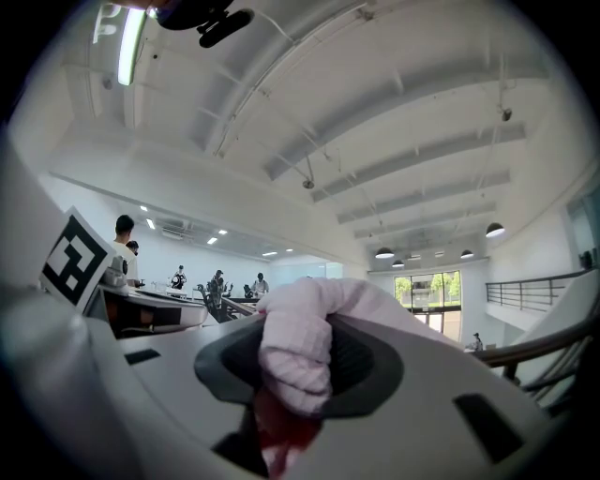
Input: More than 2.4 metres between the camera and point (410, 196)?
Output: yep
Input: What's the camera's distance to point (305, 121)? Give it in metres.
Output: 1.77 metres
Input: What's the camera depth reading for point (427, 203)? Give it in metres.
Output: 3.26 metres
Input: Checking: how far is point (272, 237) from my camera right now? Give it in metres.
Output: 2.82 metres
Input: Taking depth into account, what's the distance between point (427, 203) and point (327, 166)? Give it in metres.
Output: 3.19 metres
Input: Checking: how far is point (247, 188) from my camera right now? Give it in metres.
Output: 2.55 metres
